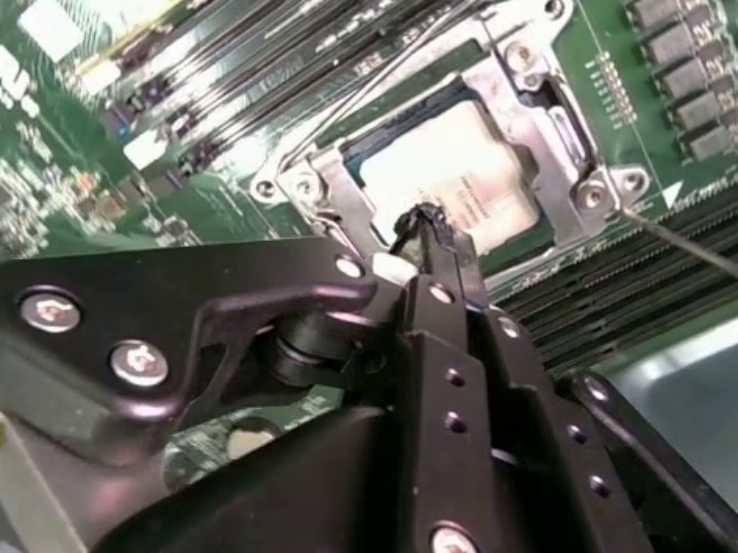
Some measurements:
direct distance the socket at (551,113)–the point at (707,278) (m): 0.083
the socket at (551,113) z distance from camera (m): 0.163
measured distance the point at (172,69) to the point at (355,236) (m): 0.069
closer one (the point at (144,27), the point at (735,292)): point at (144,27)
